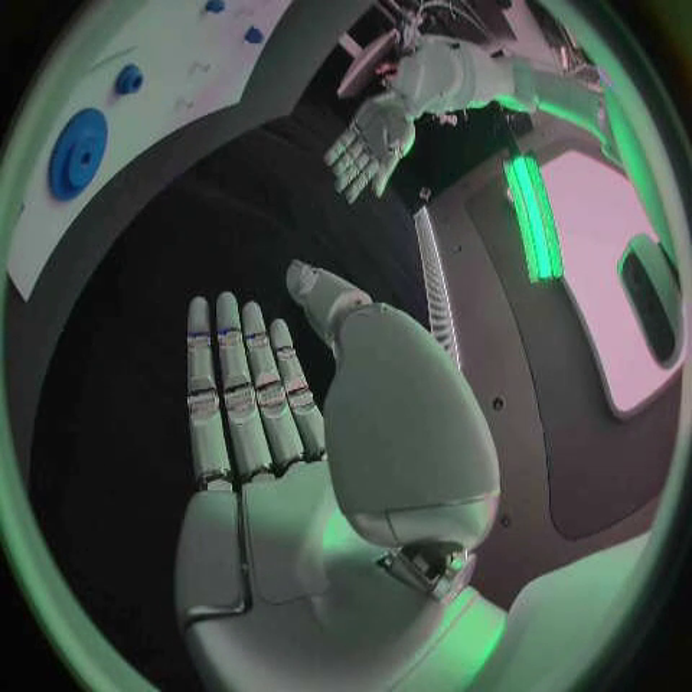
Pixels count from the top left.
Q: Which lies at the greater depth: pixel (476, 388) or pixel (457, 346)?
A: pixel (457, 346)
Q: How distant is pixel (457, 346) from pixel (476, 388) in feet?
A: approximately 1.0 ft
